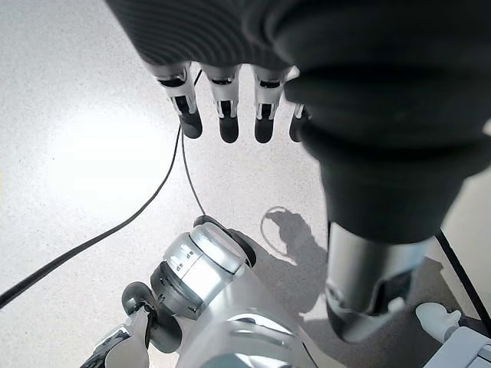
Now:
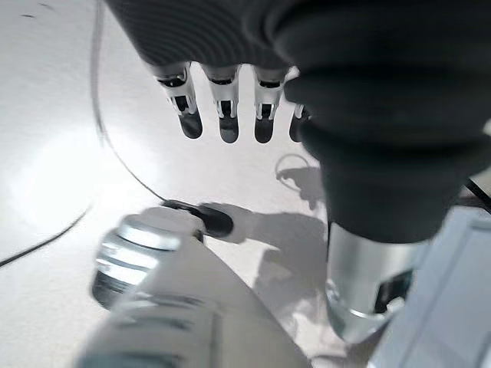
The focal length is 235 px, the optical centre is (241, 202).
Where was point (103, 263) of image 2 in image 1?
[176, 262]
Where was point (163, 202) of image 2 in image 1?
[201, 213]
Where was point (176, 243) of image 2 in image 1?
[235, 266]
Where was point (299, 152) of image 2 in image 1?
hidden
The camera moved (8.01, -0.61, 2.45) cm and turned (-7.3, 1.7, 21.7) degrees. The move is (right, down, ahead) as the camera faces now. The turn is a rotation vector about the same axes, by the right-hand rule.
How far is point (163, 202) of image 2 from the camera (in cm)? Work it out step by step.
Match in image 1: (201, 213)
Lens distortion: small
Without the rotation = (201, 213) rotated by (7.3, -1.7, -21.7) degrees = (195, 199)
Disparity in x = 195 - 163 = 32 px
Pixels from centre = 195 - 241 = -46 px
Depth = (focal length × move right - pixels from centre × move ahead) / disparity = (235 × 8.01 - (-46) × 2.45) / 32 = (1882.35 - (-112.7)) / 32 = 1995.05 / 32 = 62.3 cm
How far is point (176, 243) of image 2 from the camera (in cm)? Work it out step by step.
Match in image 1: (235, 266)
Lens distortion: small
Without the rotation = (235, 266) rotated by (7.3, -1.7, -21.7) degrees = (246, 234)
Disparity in x = 246 - 176 = 70 px
Pixels from centre = 246 - 241 = 5 px
Depth = (focal length × move right - pixels from centre × move ahead) / disparity = (235 × 8.01 - 5 × 2.45) / 70 = (1882.35 - 12.25) / 70 = 1870.1 / 70 = 26.7 cm
